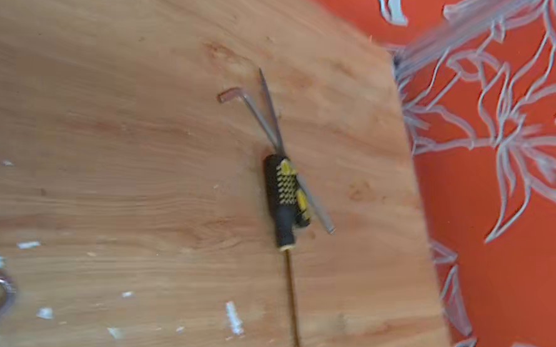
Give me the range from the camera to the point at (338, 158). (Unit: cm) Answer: 55.9
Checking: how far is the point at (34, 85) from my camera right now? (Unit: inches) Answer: 13.8
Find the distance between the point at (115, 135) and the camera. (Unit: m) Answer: 0.376
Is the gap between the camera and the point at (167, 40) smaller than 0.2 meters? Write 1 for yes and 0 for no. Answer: 0
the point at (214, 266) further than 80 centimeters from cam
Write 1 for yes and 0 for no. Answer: 0
